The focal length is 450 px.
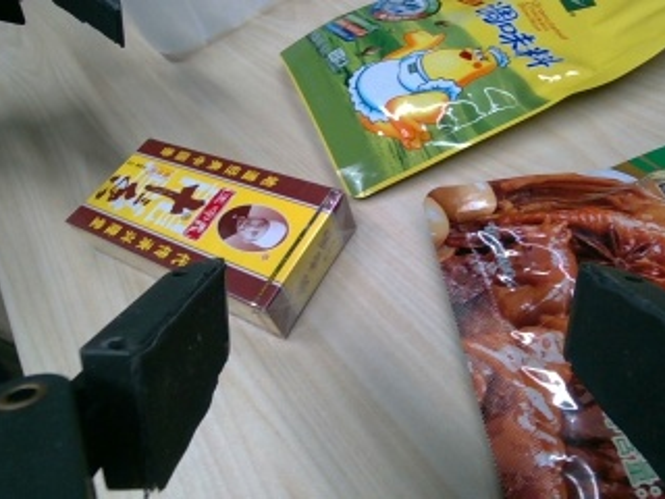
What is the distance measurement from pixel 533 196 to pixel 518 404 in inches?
3.33

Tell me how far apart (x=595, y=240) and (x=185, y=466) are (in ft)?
0.536

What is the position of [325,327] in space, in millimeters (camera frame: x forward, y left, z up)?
(175, 3, -30)

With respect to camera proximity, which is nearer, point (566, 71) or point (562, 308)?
point (562, 308)

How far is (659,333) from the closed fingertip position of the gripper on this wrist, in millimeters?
58

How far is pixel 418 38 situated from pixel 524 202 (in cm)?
11.3

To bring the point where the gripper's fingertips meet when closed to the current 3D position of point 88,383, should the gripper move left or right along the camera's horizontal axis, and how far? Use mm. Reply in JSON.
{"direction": "left", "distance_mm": 47}

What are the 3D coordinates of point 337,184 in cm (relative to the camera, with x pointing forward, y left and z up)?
(21.9, -0.3, 3.2)

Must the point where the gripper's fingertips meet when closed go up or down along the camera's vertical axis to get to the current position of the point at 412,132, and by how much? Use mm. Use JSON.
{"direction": "up", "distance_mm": 60}

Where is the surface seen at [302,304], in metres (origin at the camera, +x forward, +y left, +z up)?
(0.180, 0.012, -0.022)

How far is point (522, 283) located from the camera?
0.155m

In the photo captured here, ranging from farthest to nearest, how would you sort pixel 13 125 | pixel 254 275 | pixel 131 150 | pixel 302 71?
pixel 13 125, pixel 131 150, pixel 302 71, pixel 254 275

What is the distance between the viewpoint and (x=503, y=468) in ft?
0.424

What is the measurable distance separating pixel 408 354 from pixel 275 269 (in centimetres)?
5.7

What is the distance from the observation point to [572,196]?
0.173 metres

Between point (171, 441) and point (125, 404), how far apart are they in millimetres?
12

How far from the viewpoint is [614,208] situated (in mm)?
161

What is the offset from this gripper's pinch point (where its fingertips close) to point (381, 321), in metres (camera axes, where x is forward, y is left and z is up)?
(0.059, -0.005, -0.021)

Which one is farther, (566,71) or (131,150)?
(131,150)

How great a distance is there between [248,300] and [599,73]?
18.7 centimetres

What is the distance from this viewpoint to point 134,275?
0.217 meters

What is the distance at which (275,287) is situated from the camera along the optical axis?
0.162 meters

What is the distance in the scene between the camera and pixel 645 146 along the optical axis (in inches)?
7.38

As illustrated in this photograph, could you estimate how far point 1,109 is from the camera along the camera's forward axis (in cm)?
35.3

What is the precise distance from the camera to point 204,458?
158 mm

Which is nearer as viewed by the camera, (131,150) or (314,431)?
(314,431)

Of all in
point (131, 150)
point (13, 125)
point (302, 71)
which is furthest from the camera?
point (13, 125)
